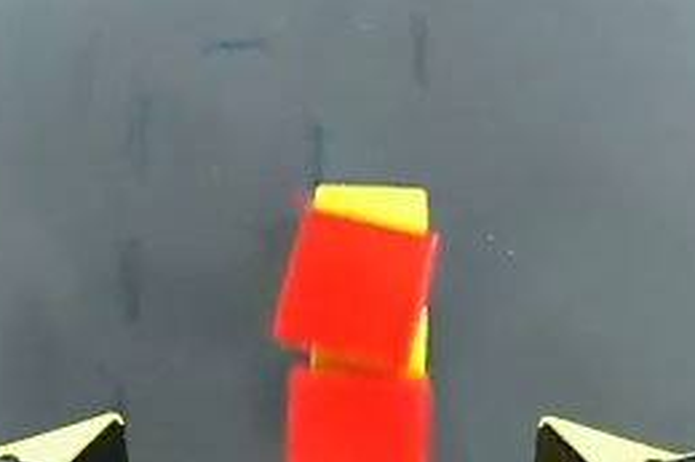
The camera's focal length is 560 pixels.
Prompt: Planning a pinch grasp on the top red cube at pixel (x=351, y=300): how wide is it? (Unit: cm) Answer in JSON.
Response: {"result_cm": 3.0}

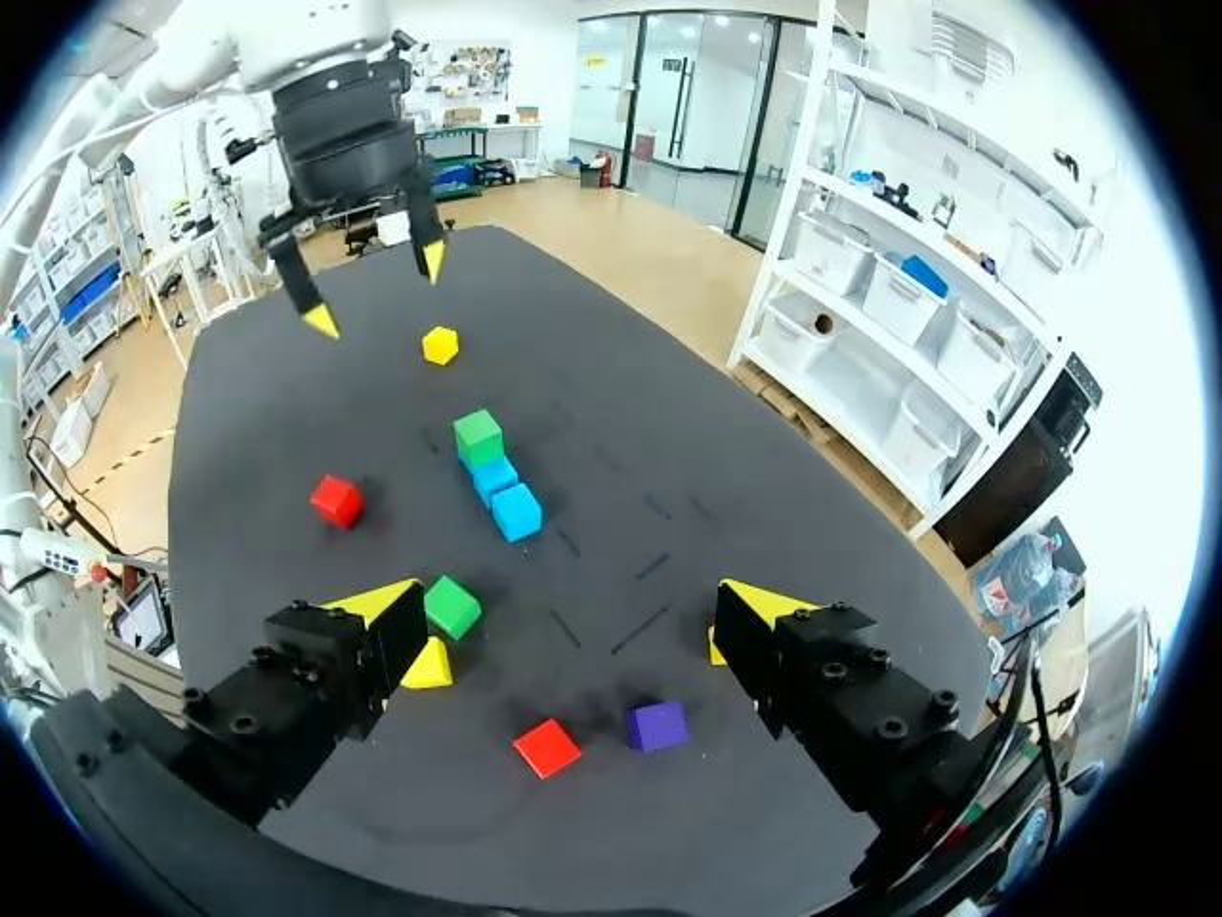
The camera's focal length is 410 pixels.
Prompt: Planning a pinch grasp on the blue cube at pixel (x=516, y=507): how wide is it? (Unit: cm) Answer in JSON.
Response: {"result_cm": 3.5}

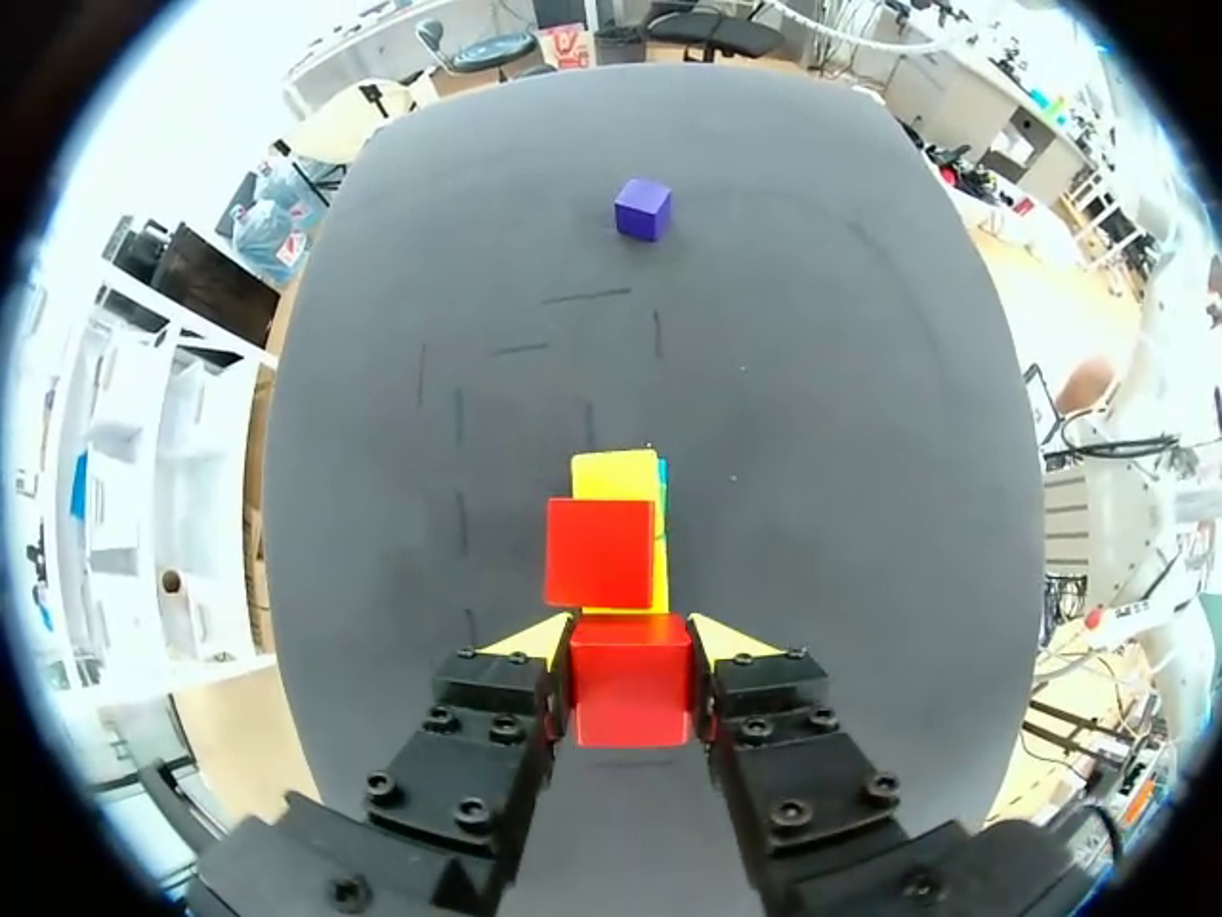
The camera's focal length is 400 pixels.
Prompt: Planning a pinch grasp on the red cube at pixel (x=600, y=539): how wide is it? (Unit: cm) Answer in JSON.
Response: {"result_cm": 2.9}

